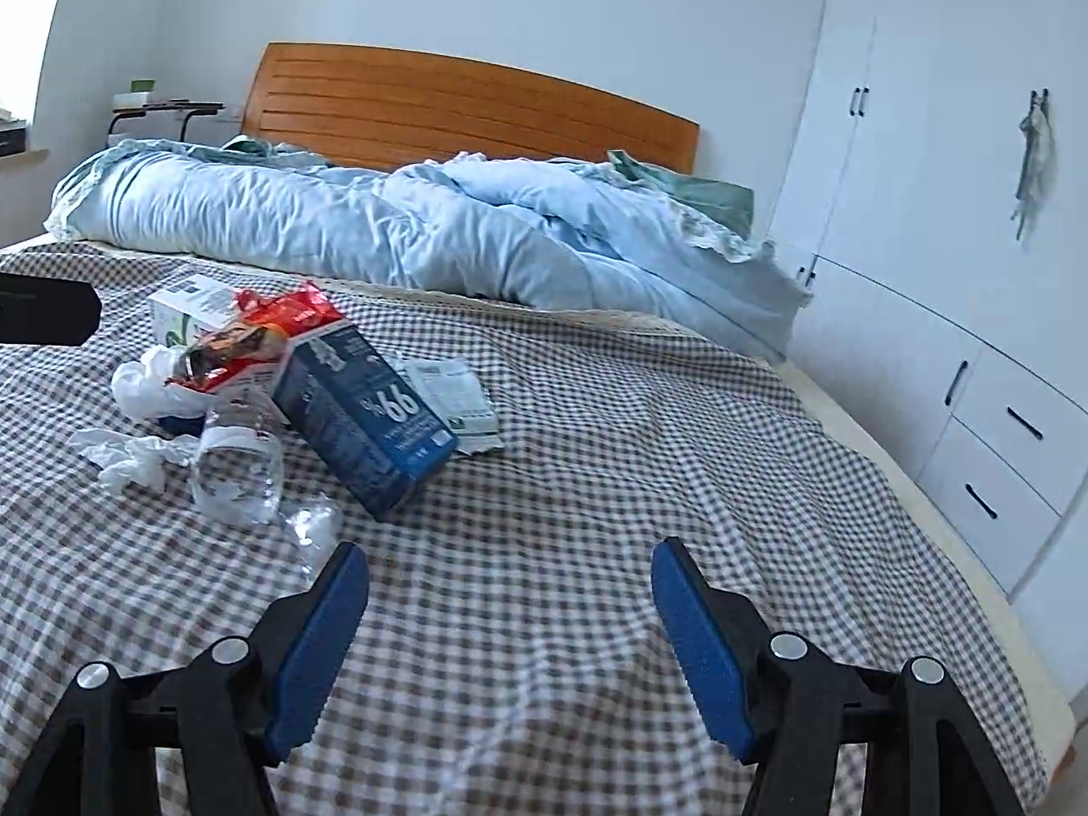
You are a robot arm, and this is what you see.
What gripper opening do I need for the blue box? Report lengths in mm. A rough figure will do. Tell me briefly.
Around 81 millimeters across.
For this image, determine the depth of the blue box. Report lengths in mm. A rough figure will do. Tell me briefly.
It's about 323 millimeters away.
